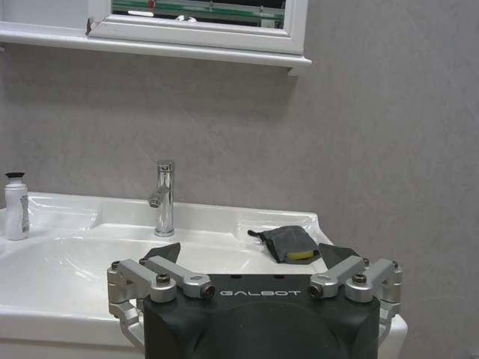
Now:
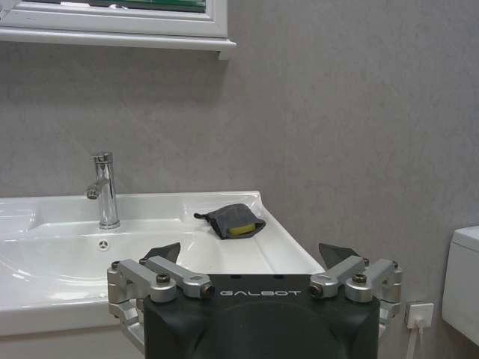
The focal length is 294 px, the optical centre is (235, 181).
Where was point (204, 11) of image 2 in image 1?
[281, 27]
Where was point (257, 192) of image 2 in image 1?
[315, 215]
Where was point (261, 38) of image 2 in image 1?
[334, 56]
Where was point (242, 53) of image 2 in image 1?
[313, 69]
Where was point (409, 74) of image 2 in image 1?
out of view
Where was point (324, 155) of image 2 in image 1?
[390, 182]
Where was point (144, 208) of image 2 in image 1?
[199, 219]
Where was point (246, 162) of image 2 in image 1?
[305, 182]
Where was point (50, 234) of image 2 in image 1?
[109, 235]
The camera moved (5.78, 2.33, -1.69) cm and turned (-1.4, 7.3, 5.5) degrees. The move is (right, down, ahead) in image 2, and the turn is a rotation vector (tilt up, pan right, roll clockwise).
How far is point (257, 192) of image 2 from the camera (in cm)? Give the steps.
In image 1: (315, 215)
Lens distortion: small
Corrected for the turn = (315, 215) rotated by (1.4, -7.3, -5.5) degrees = (278, 201)
Disparity in x = 278 - 257 = 21 px
Pixels from centre = 278 - 235 = 43 px
Depth = (focal length × move right - pixels from centre × move ahead) / disparity = (294 × 5.78 - 43 × (-1.69)) / 21 = (1699.32 - (-72.67)) / 21 = 1771.99 / 21 = 84.4 cm
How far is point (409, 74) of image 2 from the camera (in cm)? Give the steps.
In image 1: out of view, so can't triangulate
Estimated depth ≈ 87.4 cm
